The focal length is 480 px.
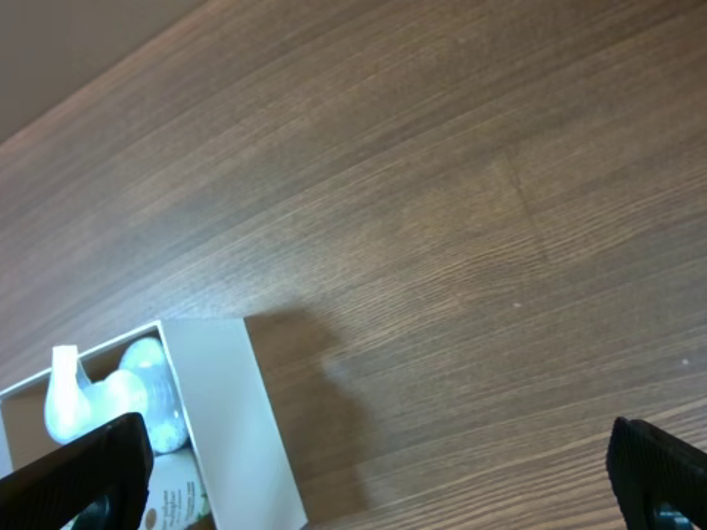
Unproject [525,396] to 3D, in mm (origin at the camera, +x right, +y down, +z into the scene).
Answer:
(129, 99, 348)

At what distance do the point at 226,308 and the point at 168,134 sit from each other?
187 mm

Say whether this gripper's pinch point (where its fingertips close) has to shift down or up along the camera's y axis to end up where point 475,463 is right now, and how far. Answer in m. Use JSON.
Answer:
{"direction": "down", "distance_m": 0.116}

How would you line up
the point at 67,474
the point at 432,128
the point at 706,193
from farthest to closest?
the point at 432,128, the point at 706,193, the point at 67,474

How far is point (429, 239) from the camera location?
38.5 cm

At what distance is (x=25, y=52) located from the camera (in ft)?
1.576

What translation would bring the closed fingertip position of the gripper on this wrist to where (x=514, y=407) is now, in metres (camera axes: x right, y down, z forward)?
(0.114, 0.072, 0.255)

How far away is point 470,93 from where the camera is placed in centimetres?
38.3

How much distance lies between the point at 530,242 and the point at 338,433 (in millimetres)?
220

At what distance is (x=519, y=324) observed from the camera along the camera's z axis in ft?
1.162

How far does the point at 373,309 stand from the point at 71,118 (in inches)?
15.84

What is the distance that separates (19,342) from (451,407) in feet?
1.515

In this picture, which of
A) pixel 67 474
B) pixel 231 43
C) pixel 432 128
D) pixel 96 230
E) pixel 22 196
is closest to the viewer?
pixel 67 474

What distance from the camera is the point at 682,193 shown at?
0.322 meters

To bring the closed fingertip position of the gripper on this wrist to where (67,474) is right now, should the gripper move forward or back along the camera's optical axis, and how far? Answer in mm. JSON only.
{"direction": "back", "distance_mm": 22}

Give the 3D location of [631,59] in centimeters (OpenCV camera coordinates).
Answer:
(21.0, -15.5, 34.2)

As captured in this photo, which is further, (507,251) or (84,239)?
(84,239)

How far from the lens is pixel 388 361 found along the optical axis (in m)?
0.388

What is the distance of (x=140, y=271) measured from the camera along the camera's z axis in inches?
19.12

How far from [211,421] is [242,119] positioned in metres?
0.272

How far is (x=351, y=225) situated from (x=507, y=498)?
0.246 metres

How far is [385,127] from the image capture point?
0.407 meters

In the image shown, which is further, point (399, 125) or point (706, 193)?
point (399, 125)

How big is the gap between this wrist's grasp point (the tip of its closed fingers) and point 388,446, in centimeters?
30.9

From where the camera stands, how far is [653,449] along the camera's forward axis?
0.077 metres

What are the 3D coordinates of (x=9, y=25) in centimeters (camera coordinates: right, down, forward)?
(-30.7, -21.5, 45.1)

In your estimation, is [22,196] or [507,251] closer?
[507,251]
